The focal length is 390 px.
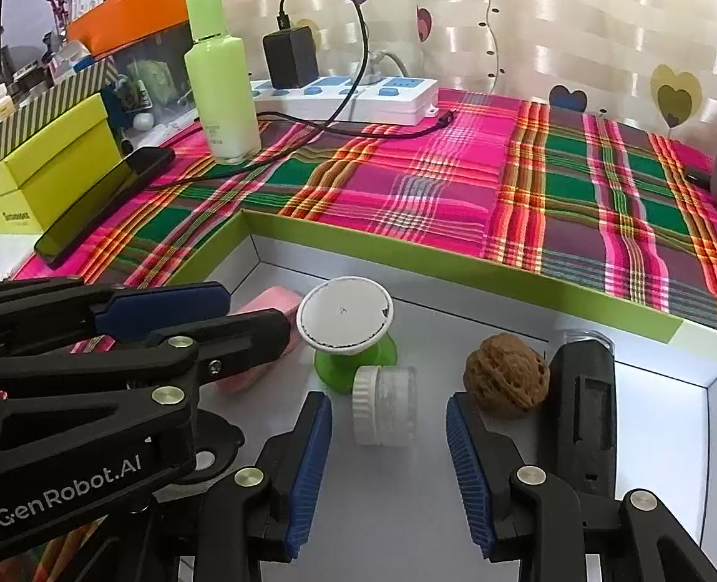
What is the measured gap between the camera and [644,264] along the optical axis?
0.541 feet

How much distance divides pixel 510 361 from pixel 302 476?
2.93 inches

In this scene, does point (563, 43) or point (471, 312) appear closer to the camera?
point (471, 312)

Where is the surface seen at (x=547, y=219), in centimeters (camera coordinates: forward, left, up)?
(20.3, -11.0, 4.3)

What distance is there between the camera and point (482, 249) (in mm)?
192

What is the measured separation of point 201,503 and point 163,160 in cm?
33.3

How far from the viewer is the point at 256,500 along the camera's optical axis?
7.0 centimetres

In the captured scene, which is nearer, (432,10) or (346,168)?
(346,168)

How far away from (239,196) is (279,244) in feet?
0.325

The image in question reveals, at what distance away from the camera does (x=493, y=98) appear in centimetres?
35.9

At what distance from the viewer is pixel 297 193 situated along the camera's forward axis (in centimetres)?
25.3

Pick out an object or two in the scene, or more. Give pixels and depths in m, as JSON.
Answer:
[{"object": "walnut", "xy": [506, 377], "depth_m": 0.115}, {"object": "small white jar", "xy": [385, 405], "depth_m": 0.113}]

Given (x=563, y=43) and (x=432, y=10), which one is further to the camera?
(x=432, y=10)

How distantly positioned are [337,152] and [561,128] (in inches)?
8.29

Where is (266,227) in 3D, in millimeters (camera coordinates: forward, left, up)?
(181, 45, 31)

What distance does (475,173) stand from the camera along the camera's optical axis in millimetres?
249

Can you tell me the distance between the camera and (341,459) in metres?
0.127

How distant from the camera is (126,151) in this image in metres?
0.400
